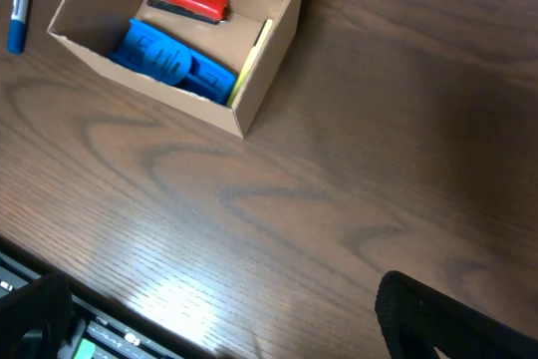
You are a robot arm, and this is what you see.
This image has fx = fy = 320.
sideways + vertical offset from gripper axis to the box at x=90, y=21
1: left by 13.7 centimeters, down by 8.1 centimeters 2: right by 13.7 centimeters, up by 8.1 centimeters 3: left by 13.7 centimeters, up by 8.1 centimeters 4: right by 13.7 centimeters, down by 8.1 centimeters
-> 3
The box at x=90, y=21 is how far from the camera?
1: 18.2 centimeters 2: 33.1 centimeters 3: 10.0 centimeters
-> 2
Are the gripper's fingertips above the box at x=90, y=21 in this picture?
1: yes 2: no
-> 2
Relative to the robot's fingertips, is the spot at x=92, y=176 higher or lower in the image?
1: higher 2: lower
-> 1
